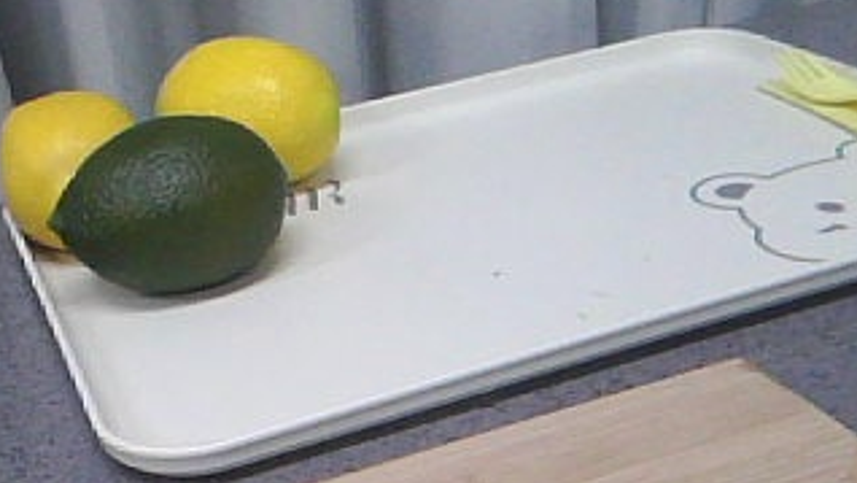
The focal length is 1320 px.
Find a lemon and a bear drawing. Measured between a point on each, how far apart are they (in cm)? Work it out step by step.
Lemon: at (268, 84), depth ≈ 54.6 cm
Bear drawing: at (807, 211), depth ≈ 49.8 cm
Difference across the image ≈ 21.2 cm
Depth difference = 54.6 - 49.8 = 4.8 cm
Distance = sqrt(difference across the image^2 + depth difference^2) = sqrt(21.2^2 + 4.8^2) = 21.7 cm
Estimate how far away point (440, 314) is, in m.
0.462
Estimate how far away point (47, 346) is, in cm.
48.7
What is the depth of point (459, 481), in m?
0.351
